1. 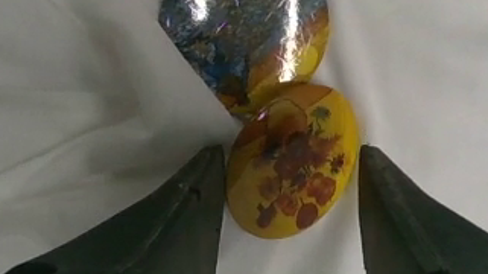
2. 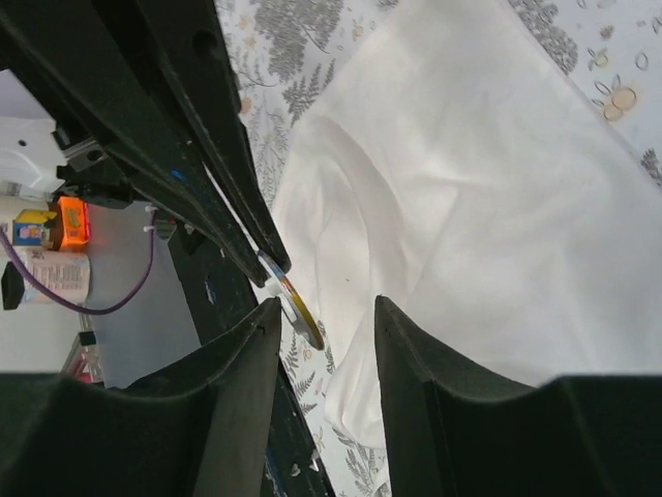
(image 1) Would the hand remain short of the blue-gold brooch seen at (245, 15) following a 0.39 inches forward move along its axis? Yep.
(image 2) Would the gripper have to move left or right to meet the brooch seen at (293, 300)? left
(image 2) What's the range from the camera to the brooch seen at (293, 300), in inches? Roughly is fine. 5
